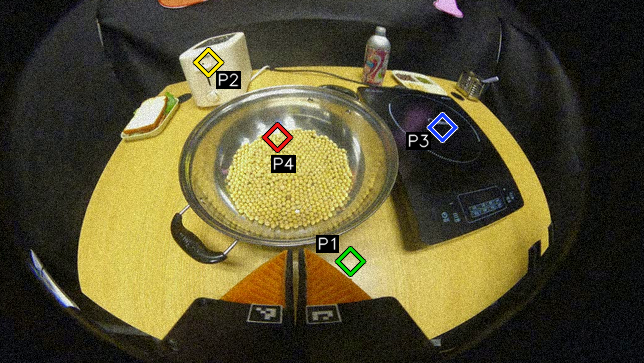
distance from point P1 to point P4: 22.4 centimeters
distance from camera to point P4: 29.3 centimeters
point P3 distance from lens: 29.8 centimeters
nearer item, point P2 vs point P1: point P1
